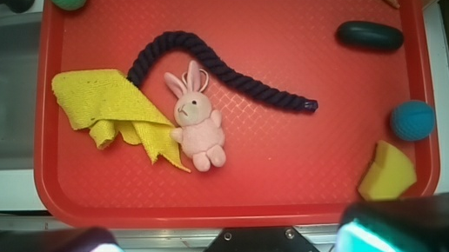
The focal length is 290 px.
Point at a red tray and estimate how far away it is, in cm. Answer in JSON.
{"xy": [232, 210], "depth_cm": 29.2}
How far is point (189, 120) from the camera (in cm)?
27.1
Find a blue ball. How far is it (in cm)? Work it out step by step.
Position in the image: (413, 120)
Edges: (390, 121), (434, 121)
Size in the image = 434 - 390 = 44 px
Physical size: about 4.1 cm
Depth = focal length * physical size / size in the image = 290 * 4.1 / 44 = 27.0 cm
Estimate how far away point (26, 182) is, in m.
0.305
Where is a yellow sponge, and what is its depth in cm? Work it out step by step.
Position in the image: (387, 172)
Edges: (368, 167), (410, 185)
Size in the image = sqrt((410 - 368)^2 + (185 - 167)^2) = 46 px
Physical size: about 4.3 cm
Depth = focal length * physical size / size in the image = 290 * 4.3 / 46 = 27.1 cm
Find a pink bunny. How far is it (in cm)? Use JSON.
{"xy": [196, 118], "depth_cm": 27.1}
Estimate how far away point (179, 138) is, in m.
0.278
